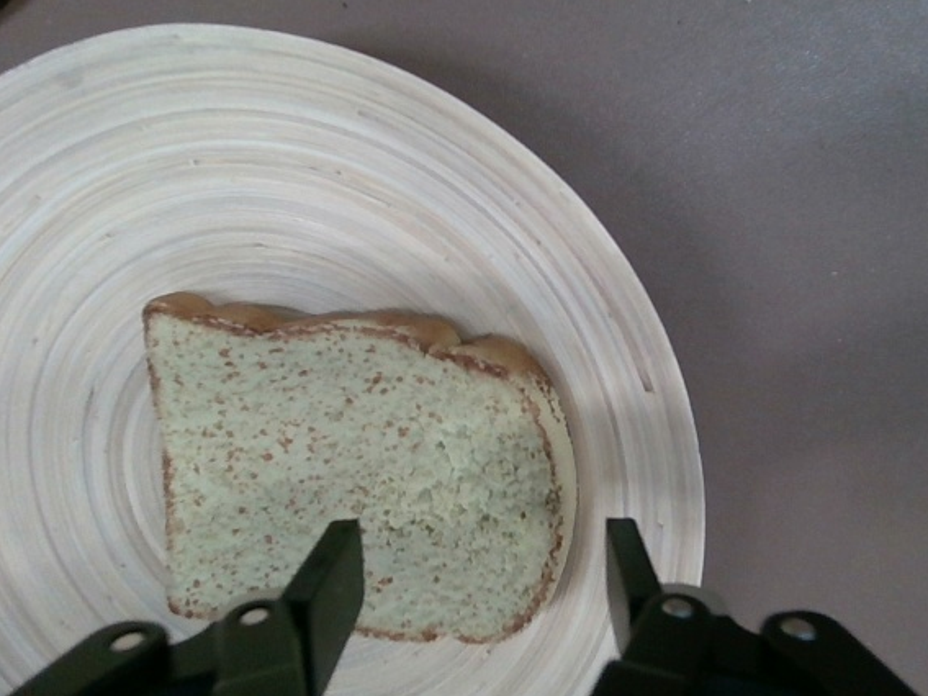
Q1. Which way, right or left, is the correct direction to pan the camera to centre the bare plate at <324, 166>?
(A) left (B) right
A1. A

Q2. If someone crossed the bread at <341, 442> over to the gripper's opposite side, would it move left or right as seen by the camera?
(A) right (B) left
A2. A

